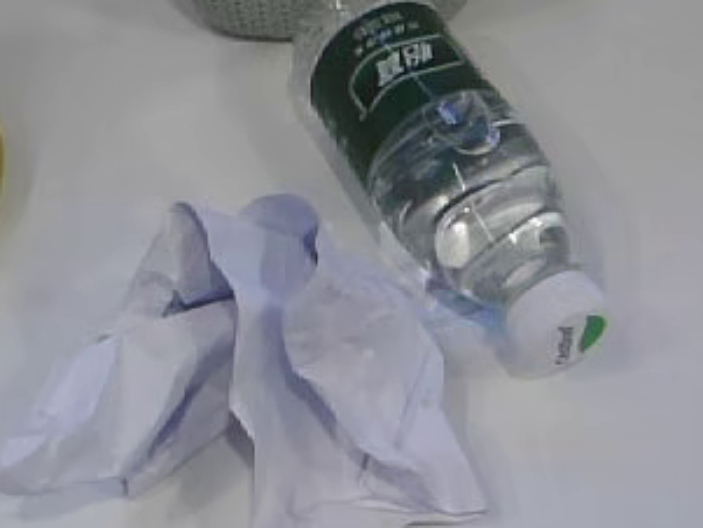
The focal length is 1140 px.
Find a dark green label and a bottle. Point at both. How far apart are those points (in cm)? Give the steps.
Dark green label: pixel (393, 61), depth ~ 41.9 cm
Bottle: pixel (451, 171), depth ~ 39.9 cm
Gap across the image ~ 4.8 cm
Depth gap = 41.9 - 39.9 = 2.0 cm
Distance = sqrt(gap across the image**2 + depth gap**2) = sqrt(4.8**2 + 2.0**2) = 5.2 cm
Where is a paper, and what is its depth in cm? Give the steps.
Pixel: (260, 325)
Edge pixels: (119, 323), (404, 527)
Span in pixels = sqrt((404 - 119)**2 + (527 - 323)**2) = 350 px
True span ~ 11.5 cm
Depth = focal length * true span / span in pixels = 1140 * 11.5 / 350 = 37.5 cm
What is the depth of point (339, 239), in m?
0.454
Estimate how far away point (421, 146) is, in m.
0.405
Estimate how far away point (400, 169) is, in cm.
41.0
